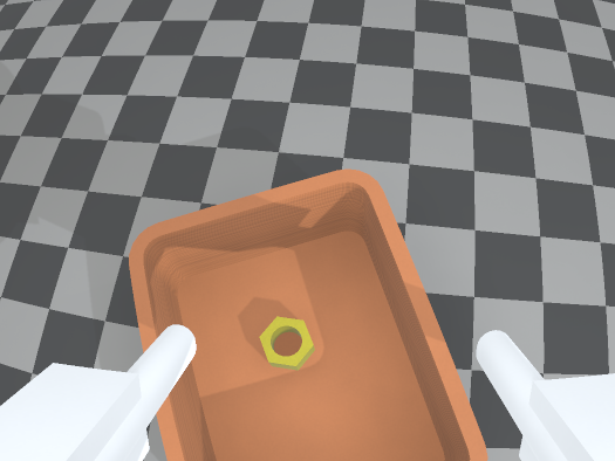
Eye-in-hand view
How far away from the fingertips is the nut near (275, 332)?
4.9 cm from the fingertips.
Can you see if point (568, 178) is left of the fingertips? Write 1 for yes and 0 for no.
0
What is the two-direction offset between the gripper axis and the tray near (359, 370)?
The move is 0.8 cm right and 2.5 cm down.
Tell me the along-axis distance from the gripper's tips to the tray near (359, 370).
4.0 cm forward.
